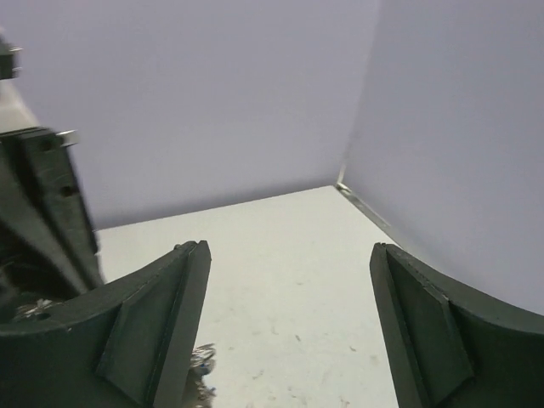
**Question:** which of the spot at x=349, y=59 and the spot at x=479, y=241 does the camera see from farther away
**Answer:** spot at x=349, y=59

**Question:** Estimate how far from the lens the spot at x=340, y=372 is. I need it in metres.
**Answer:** 0.56

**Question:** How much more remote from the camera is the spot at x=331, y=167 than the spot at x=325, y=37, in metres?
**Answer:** 0.25

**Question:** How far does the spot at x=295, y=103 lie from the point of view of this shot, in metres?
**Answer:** 0.85

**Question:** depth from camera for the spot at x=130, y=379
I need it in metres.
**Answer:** 0.08

